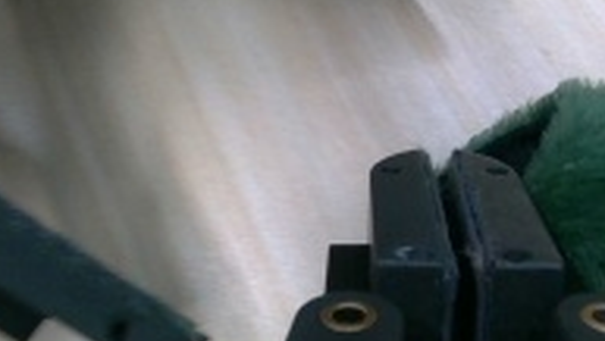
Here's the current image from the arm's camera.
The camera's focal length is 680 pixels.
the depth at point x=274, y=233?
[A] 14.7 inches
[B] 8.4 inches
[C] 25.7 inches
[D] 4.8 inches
D
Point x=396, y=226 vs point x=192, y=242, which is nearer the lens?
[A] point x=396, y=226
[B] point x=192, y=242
A
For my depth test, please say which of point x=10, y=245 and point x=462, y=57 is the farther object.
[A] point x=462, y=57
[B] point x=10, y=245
A
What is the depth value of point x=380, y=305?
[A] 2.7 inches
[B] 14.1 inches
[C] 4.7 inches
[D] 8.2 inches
A
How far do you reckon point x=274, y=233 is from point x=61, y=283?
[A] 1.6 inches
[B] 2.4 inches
A
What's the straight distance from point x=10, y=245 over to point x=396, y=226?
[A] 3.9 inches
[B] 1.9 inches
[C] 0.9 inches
B
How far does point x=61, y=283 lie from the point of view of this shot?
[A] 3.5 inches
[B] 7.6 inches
A
